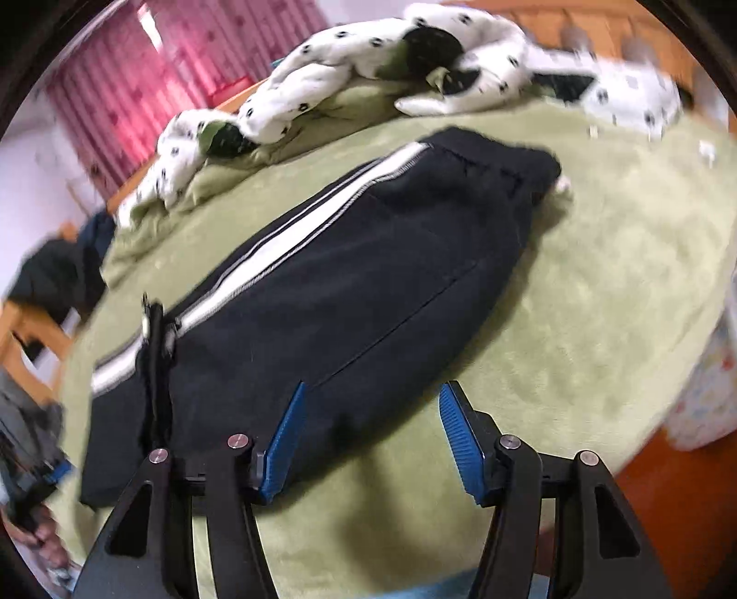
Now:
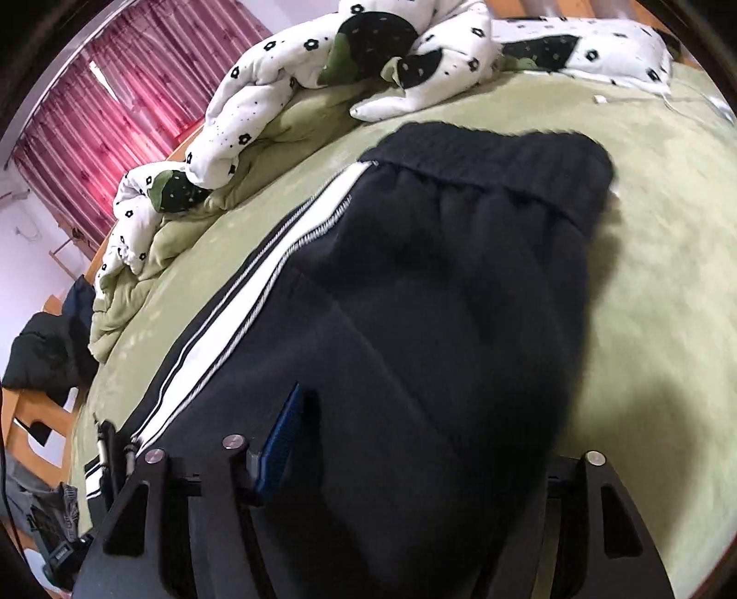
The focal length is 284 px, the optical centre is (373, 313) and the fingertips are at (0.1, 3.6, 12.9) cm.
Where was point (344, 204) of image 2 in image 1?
[409, 164]
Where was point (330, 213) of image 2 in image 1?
[397, 168]
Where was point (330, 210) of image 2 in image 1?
[397, 166]
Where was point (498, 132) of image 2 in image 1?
[507, 143]
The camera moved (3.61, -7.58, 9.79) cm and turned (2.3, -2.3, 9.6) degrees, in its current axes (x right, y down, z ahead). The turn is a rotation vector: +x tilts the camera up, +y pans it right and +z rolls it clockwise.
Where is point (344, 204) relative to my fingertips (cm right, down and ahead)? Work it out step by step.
In image 1: (409, 164)
Lens distortion: large, but it has little effect on this depth
With the camera's turn undone = (409, 164) rotated by (-2.3, 2.3, -9.6) degrees = (396, 173)
Parallax in x = 396 - 344 = 52 px
Pixels from centre = 396 - 373 = 23 px
Depth = (focal length × move right - pixels from centre × move ahead) / parallax = (284 × 3.61 - 23 × 9.79) / 52 = (1025.24 - 225.17) / 52 = 800.07 / 52 = 15.4 cm
Right of the camera ≈ -1.7 cm
Down from the camera ≈ -6.3 cm
From the fingertips = (right, down, depth) - fingertips = (-1.7, -6.3, 15.4) - (0.1, 3.6, 12.9) = (-1.8, -9.9, 2.5) cm
Between the fingers? no
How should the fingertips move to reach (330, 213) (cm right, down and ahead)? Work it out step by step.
In image 1: (397, 168)
Lens distortion: small
With the camera's turn undone = (397, 168) rotated by (-2.3, 2.3, -9.6) degrees = (385, 179)
Parallax in x = 385 - 330 = 55 px
Pixels from centre = 385 - 373 = 12 px
Depth = (focal length × move right - pixels from centre × move ahead) / parallax = (284 × 3.61 - 12 × 9.79) / 55 = (1025.24 - 117.48) / 55 = 907.76 / 55 = 16.5 cm
Right of the camera ≈ -2.7 cm
Down from the camera ≈ -6.2 cm
From the fingertips = (right, down, depth) - fingertips = (-2.7, -6.2, 16.5) - (0.1, 3.6, 12.9) = (-2.8, -9.8, 3.6) cm
Between the fingers? no
